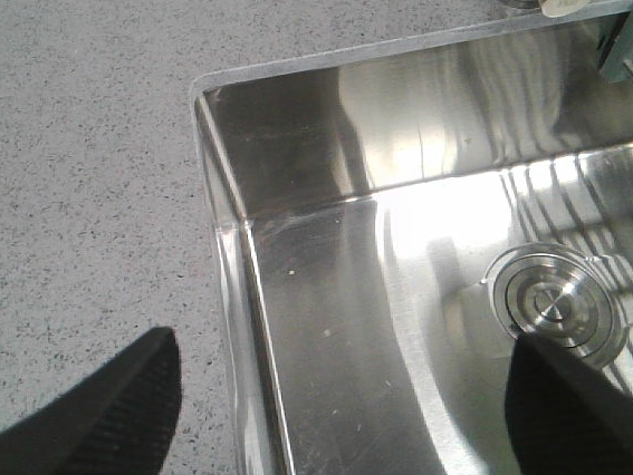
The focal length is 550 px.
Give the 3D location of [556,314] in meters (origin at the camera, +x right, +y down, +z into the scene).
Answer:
(0.229, 0.074, 0.536)

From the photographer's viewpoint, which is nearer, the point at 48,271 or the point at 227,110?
the point at 48,271

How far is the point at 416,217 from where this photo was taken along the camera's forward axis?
1.924ft

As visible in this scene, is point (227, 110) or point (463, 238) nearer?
point (227, 110)

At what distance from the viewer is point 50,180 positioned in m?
0.378

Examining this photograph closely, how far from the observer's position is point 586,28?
472 mm

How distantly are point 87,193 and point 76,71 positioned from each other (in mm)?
121

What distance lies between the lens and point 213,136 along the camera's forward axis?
0.474 m

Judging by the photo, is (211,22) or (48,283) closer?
(48,283)

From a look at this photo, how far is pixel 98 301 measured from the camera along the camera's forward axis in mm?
333

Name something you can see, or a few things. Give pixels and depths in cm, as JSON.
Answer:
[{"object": "grey speckled worktop", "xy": [83, 187], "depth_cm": 37.4}]

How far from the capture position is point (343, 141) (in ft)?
1.713

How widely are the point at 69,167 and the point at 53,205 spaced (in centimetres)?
3.2

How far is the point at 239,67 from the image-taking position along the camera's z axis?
429 millimetres

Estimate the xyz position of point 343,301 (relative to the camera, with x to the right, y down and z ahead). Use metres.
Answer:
(0.026, 0.063, 0.542)

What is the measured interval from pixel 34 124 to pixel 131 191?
0.336 feet

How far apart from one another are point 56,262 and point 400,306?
0.315 metres

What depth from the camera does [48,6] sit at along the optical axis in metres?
0.470
